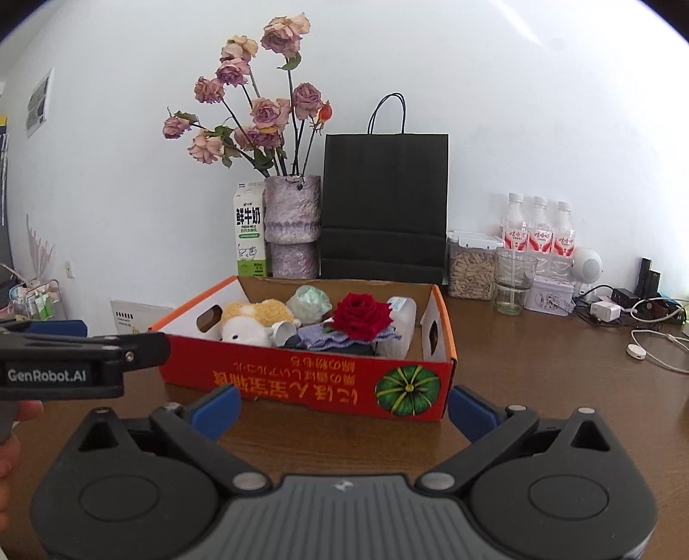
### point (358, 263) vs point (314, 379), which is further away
Point (358, 263).

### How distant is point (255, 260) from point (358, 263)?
0.256 m.

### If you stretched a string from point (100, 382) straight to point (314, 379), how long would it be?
0.204 m.

